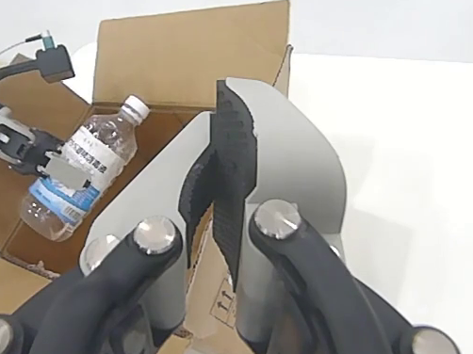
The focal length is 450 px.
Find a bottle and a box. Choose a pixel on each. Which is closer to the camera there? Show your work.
Bottle: at (102, 144), depth ≈ 49.3 cm
Box: at (173, 61), depth ≈ 55.6 cm
Compare the depths: 49.3 < 55.6
Answer: bottle
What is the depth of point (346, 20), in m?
1.699
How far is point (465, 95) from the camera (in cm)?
56.7
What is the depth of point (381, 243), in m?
0.506
